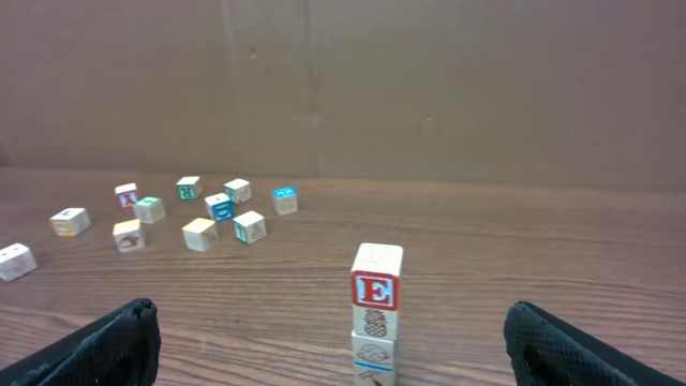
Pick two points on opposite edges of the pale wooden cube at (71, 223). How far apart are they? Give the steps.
True span: about 4.1 cm
Opposite edges: (64, 209), (77, 234)
Span in pixels = sqrt((77 - 64)^2 + (234 - 209)^2) = 28 px
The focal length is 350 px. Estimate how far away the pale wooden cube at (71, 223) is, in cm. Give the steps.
Distance = focal length * true span / span in pixels = 350 * 4.1 / 28 = 51.2 cm
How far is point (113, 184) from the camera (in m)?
0.674
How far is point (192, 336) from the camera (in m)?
0.325
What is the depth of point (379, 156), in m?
0.620
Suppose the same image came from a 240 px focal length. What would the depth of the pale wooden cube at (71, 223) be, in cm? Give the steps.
Distance = focal length * true span / span in pixels = 240 * 4.1 / 28 = 35.1 cm
